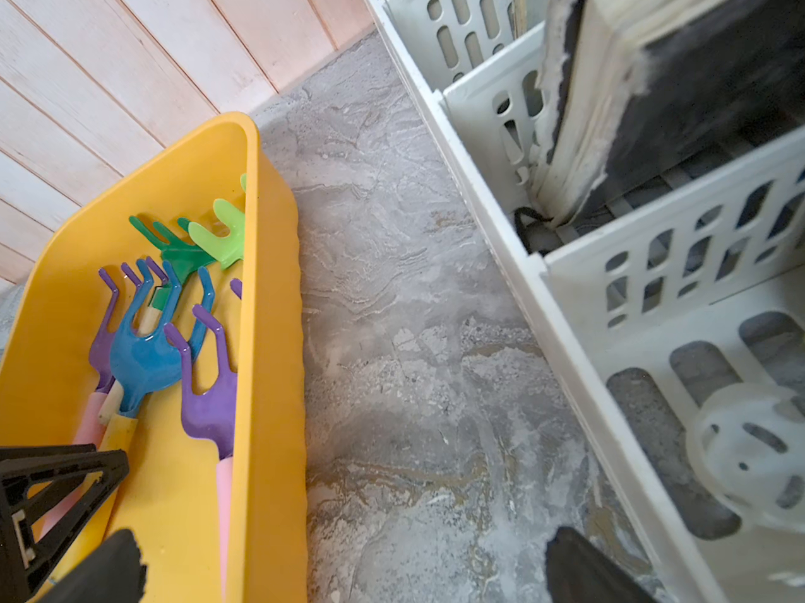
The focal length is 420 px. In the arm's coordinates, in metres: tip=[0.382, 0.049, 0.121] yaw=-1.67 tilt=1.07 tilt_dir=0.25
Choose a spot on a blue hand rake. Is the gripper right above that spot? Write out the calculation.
Blue hand rake: pixel (143, 359)
Where the gripper would land: (488, 562)
Gap right in the picture ≈ -0.230 m
Gap up in the picture ≈ 0.123 m
Picture right, in the arm's axes = (cos(yaw), sin(yaw)) = (cos(-1.67), sin(-1.67)) = (-0.099, -0.995)
Picture up, in the arm's axes = (-sin(yaw), cos(yaw)) = (0.995, -0.099)
Move = gap right · picture right + gap up · picture up = -0.230 · (-0.099, -0.995) + 0.123 · (0.995, -0.099) = (0.145, 0.217) m
New position = tip + move = (0.382, 0.049) + (0.145, 0.217) = (0.527, 0.266) m
Length of the move = √(0.145² + 0.217²) = 0.261 m
Lined up (within 0.02 m)? 0.261 ≥ 0.02, so no
